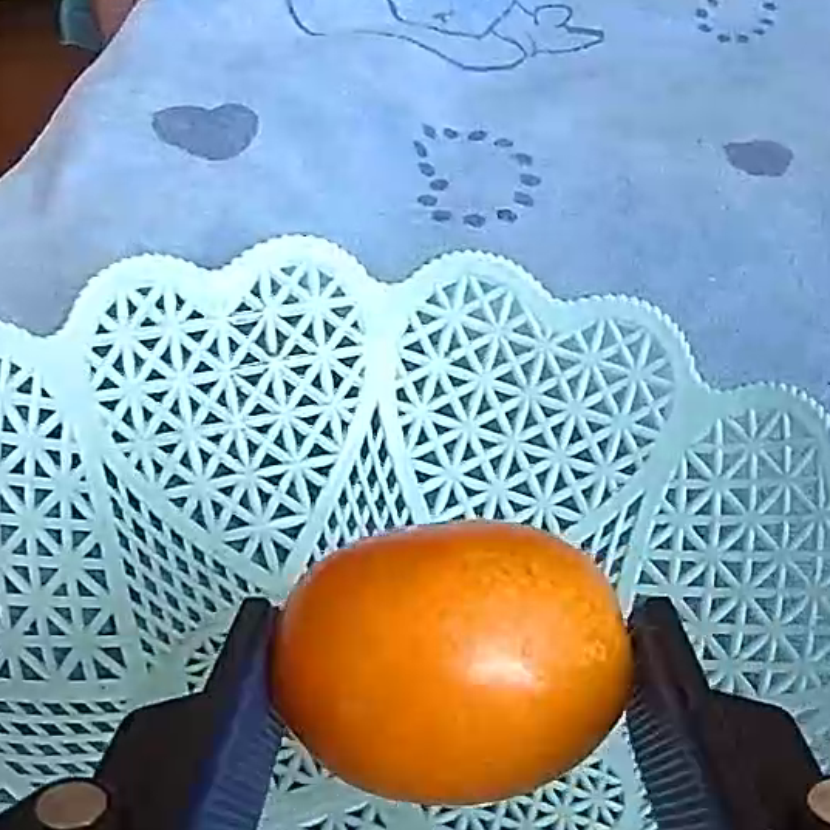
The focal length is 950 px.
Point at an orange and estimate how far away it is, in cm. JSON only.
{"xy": [439, 660], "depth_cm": 9.8}
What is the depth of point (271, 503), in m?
0.21
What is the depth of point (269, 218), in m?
0.27
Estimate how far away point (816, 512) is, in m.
0.19
